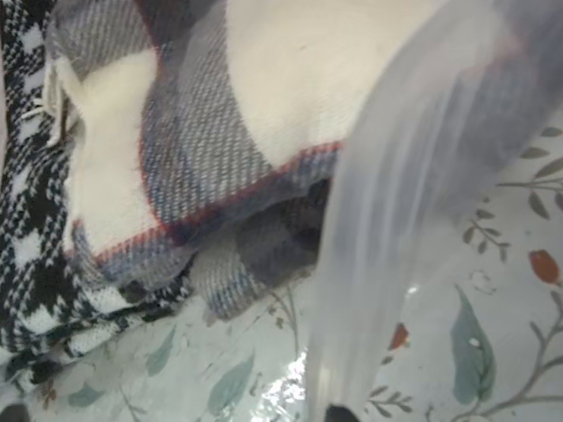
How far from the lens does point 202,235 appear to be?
19.1 cm

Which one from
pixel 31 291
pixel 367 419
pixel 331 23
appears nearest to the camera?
pixel 331 23

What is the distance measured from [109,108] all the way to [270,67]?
0.087m

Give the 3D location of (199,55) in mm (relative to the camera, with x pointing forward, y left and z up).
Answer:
(190, 32, 56)

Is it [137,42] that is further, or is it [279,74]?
[137,42]

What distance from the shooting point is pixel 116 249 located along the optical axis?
20.0 centimetres

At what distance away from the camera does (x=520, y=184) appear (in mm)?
183

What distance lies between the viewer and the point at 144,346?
0.846 feet

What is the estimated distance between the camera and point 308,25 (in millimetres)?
165

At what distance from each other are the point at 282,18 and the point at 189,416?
0.530 ft

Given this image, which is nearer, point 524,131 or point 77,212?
point 524,131

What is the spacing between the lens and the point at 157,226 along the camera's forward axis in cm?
19.1

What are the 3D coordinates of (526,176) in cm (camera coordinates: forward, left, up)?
(18.2, -7.5, 1.2)

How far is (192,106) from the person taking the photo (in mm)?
185

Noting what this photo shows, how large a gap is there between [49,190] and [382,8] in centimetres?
18.3

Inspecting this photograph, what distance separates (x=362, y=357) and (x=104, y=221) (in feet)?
0.356

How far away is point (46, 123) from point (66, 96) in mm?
46

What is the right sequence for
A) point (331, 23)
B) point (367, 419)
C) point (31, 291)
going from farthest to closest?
1. point (31, 291)
2. point (367, 419)
3. point (331, 23)

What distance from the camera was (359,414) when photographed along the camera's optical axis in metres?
0.192

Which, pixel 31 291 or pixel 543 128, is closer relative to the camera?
pixel 543 128

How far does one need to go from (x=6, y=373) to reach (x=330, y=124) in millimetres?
213

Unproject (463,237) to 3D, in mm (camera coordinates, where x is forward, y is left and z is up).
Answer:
(188, -57, -7)

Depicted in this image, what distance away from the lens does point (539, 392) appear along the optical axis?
0.544 feet
